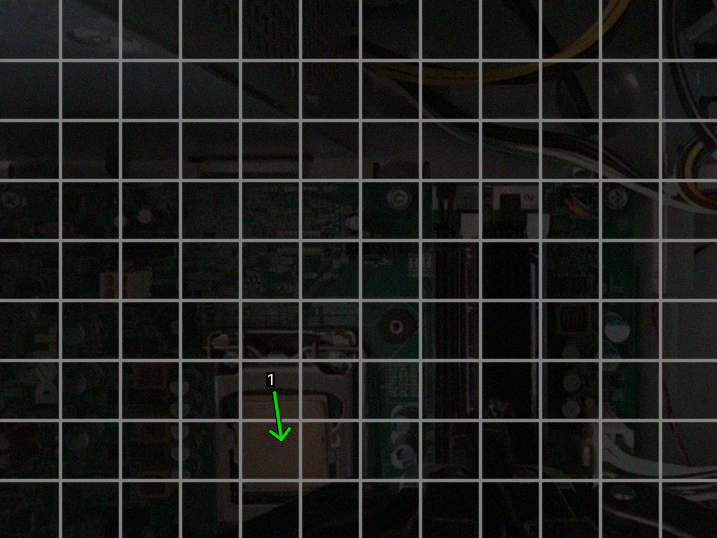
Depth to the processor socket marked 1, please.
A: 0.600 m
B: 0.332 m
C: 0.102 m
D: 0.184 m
D: 0.184 m
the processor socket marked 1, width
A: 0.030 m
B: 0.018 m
A: 0.030 m
